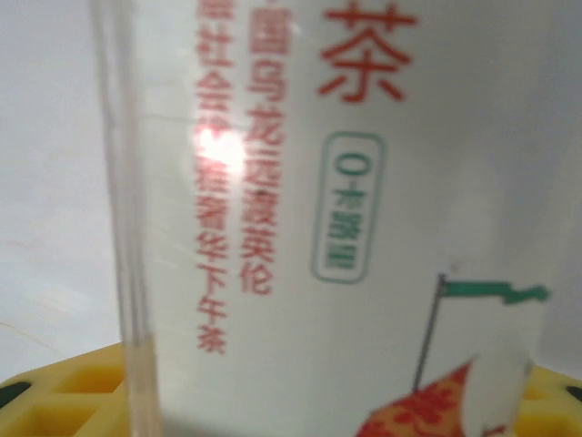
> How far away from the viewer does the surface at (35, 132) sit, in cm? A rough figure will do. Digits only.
23
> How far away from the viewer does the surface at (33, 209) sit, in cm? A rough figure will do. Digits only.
22
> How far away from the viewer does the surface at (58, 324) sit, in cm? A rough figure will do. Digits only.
21
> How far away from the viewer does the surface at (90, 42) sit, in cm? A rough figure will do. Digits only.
23
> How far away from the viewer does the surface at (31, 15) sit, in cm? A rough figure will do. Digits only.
24
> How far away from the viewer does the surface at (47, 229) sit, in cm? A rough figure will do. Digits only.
22
